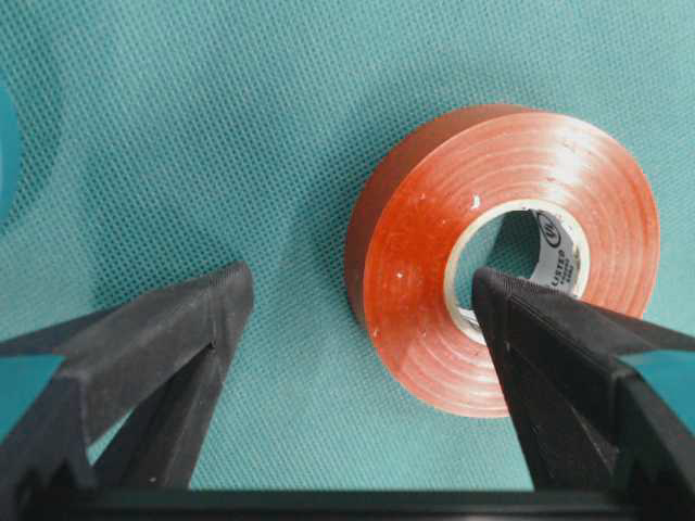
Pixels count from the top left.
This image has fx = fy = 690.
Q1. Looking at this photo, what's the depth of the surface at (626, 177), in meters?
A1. 0.158

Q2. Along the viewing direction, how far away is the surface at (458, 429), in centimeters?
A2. 19.5

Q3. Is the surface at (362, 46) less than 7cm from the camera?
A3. no

